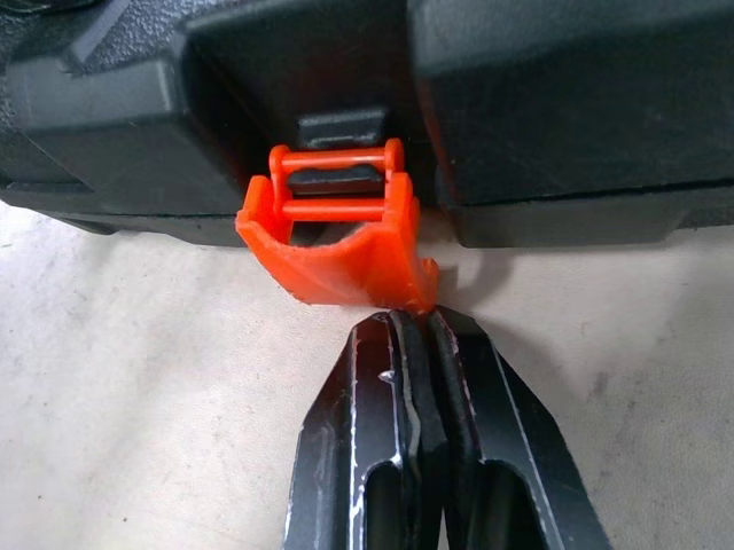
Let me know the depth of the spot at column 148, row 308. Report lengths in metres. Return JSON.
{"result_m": 0.128}
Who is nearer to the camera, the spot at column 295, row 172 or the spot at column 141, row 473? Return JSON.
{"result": "spot at column 295, row 172"}
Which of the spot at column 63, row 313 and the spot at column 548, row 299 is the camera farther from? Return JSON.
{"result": "spot at column 63, row 313"}
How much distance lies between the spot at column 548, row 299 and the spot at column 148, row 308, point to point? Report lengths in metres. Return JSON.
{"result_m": 0.105}
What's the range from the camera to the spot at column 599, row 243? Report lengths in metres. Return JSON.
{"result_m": 0.082}
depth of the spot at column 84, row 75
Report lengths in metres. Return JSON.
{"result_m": 0.071}
